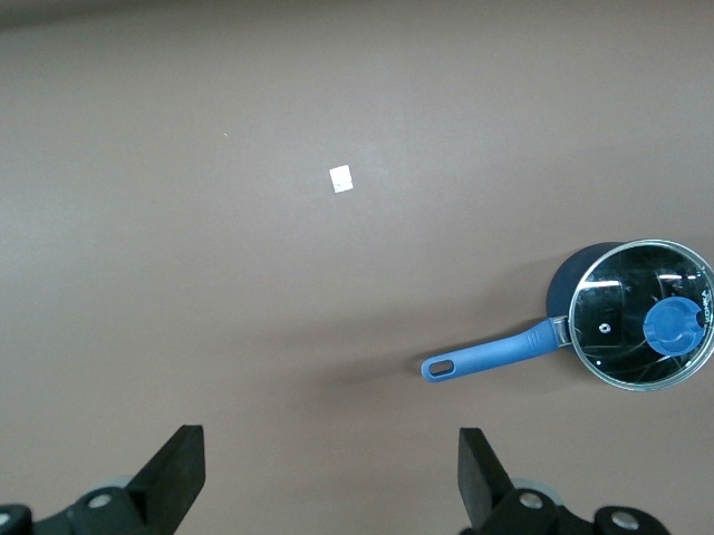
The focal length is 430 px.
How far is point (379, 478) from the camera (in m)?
0.591
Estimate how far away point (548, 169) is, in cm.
54.7
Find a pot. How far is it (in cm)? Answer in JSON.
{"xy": [628, 303], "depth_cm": 47.5}
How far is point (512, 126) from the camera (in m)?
0.543
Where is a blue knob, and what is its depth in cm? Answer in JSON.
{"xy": [673, 329], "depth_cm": 43.5}
